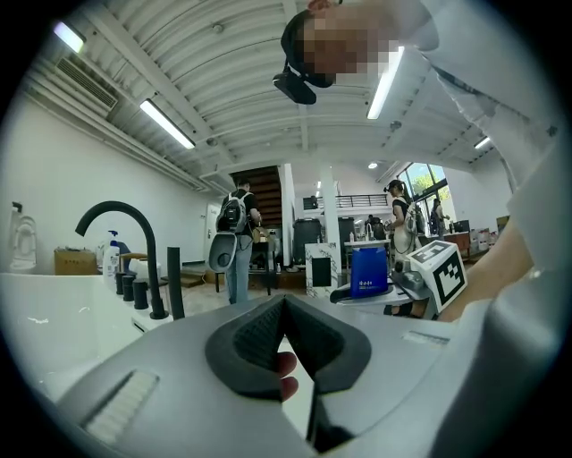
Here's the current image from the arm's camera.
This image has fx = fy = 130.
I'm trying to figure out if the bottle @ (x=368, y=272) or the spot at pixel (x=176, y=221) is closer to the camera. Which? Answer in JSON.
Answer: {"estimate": "bottle @ (x=368, y=272)"}
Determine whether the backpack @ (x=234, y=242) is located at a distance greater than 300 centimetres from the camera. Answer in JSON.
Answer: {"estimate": false}
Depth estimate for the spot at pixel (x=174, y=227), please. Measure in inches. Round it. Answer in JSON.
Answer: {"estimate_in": 111}
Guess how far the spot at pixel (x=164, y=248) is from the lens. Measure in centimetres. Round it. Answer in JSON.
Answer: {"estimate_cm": 251}
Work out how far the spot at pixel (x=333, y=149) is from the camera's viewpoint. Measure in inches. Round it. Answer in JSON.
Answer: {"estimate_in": 101}
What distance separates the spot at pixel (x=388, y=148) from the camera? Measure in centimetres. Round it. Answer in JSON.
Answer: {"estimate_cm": 230}
